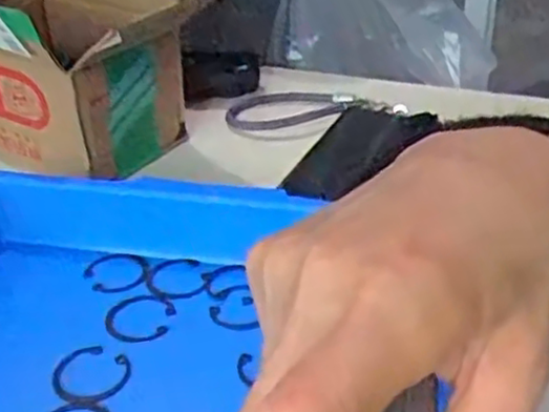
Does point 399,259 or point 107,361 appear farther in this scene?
point 107,361

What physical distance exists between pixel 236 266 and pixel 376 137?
17.5 cm

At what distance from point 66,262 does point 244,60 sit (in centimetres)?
29.9

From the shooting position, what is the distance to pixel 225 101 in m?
0.63

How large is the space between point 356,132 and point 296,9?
0.625ft

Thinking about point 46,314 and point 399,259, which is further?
point 46,314

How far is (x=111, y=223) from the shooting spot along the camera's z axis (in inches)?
16.90

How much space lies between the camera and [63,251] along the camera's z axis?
0.44 metres

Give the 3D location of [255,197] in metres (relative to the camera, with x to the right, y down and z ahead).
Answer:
(-0.011, -0.005, 0.413)

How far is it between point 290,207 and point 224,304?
0.06 m

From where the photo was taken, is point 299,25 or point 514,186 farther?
point 299,25

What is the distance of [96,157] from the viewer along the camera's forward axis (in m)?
0.51

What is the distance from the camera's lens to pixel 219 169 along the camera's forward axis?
56.3 centimetres

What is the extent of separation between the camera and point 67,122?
1.567ft

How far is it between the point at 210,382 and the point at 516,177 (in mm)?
194

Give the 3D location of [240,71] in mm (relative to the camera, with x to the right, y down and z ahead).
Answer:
(-30, -119, 652)

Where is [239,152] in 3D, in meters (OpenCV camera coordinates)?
(-0.027, -0.041, 0.568)

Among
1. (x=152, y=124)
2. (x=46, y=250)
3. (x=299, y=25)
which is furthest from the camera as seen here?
(x=299, y=25)

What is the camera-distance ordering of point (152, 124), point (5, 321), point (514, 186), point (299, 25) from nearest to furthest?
point (514, 186)
point (5, 321)
point (152, 124)
point (299, 25)

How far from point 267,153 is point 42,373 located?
25.4 cm

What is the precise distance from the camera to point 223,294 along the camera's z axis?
406 millimetres

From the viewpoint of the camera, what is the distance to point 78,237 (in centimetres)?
43.4

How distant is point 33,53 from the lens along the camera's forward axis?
0.44 metres
